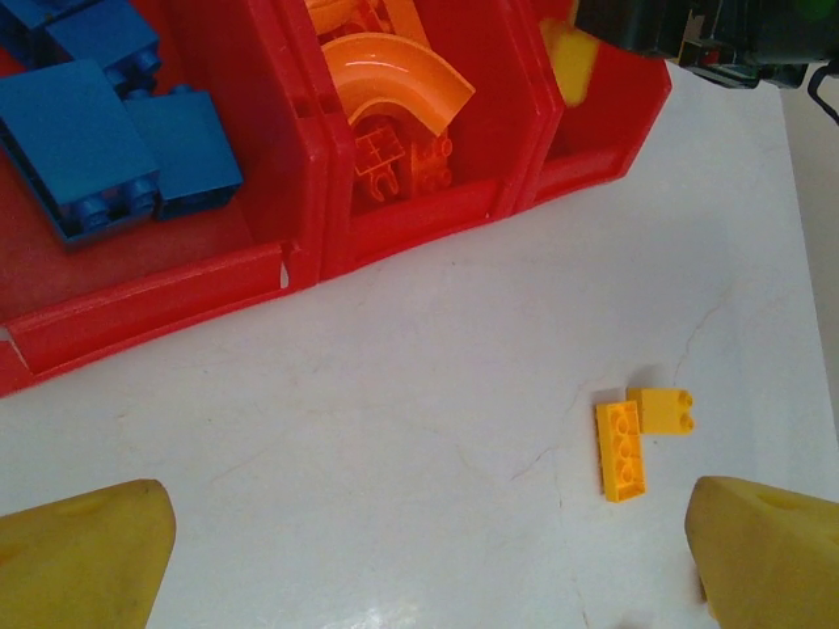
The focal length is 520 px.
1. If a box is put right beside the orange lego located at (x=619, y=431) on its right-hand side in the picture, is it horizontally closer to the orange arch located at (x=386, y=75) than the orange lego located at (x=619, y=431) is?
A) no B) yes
A)
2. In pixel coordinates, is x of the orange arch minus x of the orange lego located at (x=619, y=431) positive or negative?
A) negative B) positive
A)
